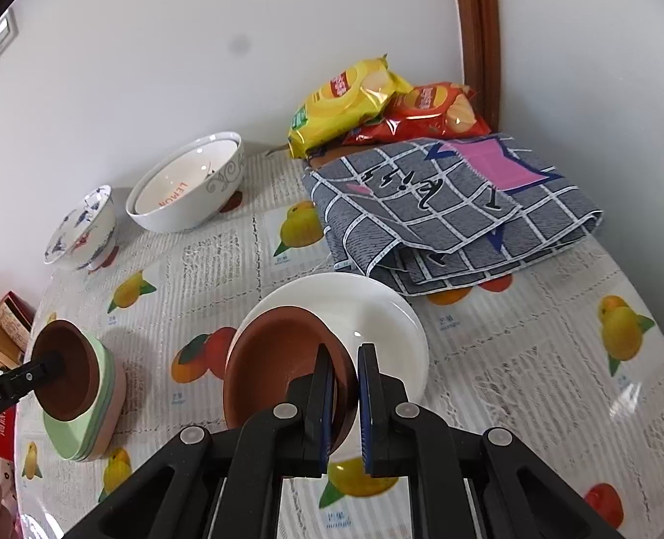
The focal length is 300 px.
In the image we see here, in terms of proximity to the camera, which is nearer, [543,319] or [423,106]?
[543,319]

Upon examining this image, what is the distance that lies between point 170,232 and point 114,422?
0.255 m

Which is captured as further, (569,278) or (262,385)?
(569,278)

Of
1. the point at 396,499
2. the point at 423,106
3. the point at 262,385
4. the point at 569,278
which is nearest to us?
the point at 262,385

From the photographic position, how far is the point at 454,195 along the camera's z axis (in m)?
0.273

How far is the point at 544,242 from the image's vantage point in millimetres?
214

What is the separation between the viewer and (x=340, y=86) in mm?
355

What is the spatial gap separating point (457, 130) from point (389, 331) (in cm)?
27.9

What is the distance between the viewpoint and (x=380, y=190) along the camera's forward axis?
0.945 ft

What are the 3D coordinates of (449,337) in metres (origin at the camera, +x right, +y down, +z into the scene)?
(0.091, 0.053, 0.215)

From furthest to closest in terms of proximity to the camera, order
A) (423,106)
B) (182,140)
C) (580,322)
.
(182,140), (423,106), (580,322)

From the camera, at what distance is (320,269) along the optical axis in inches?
11.20

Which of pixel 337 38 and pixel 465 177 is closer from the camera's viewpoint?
pixel 465 177

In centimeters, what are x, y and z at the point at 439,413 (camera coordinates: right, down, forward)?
(7.4, 10.0, 18.2)

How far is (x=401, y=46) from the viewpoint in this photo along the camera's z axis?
1.333 feet

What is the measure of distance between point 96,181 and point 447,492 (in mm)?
651

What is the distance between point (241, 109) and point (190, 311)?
1.126 feet

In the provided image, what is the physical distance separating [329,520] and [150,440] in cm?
17.5

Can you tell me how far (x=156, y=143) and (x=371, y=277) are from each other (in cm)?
46.0

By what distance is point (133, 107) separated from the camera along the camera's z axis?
1.211 ft

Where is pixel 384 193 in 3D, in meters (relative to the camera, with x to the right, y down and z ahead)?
(0.051, -0.074, 0.285)

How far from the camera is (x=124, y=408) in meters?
0.231

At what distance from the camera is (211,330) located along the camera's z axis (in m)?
0.269
